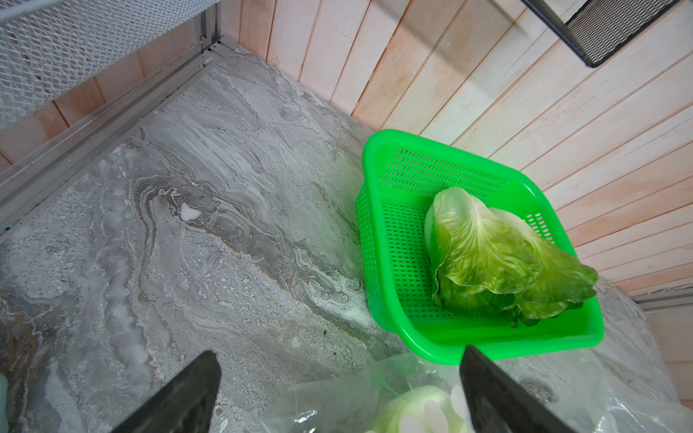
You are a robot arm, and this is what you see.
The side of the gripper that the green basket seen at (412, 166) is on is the right.
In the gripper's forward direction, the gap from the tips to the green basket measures twenty-nine centimetres.
